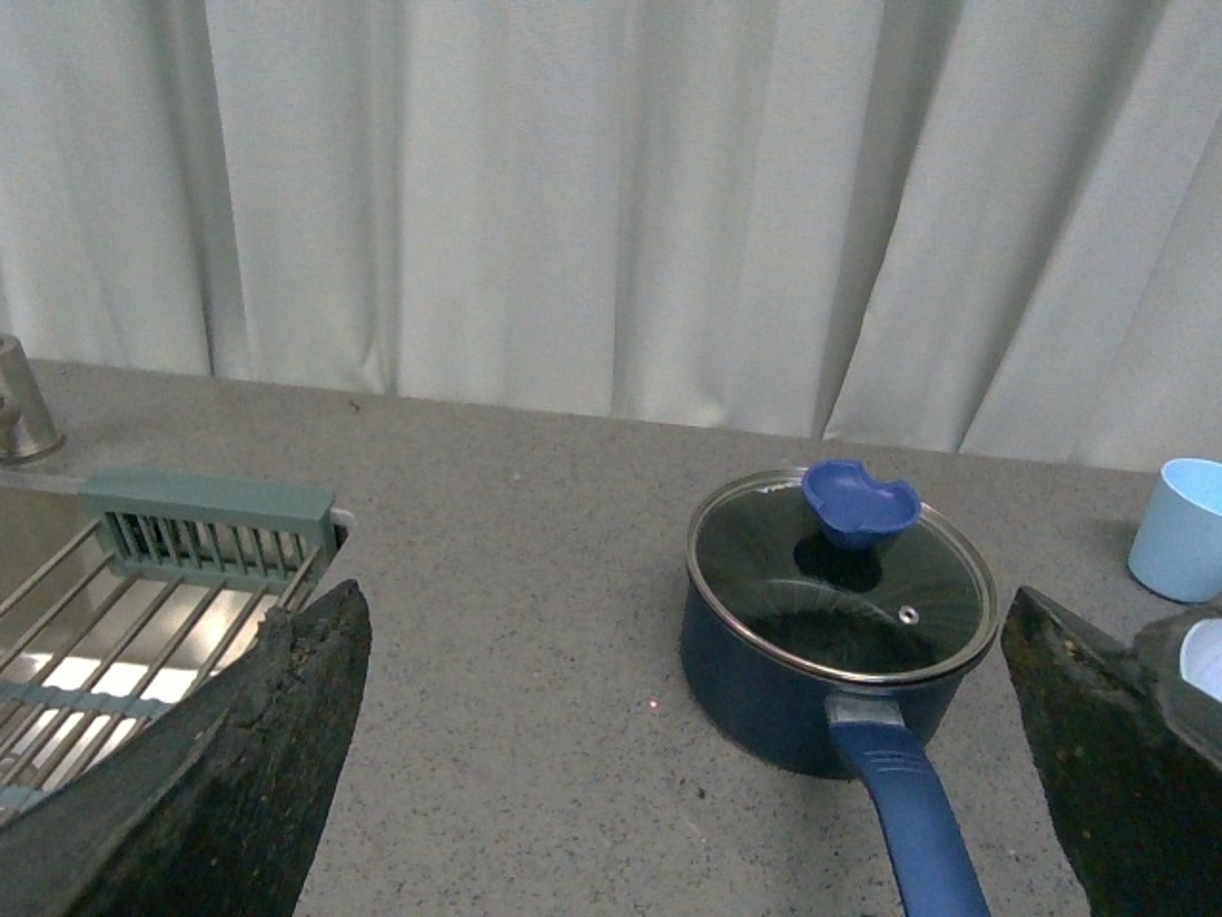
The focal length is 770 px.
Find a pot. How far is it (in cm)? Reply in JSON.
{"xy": [842, 658], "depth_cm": 36.4}
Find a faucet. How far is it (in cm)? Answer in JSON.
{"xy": [27, 428], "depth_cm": 61.0}
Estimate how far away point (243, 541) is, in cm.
59.9
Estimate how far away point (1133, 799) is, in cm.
7.7
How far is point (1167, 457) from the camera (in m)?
0.68
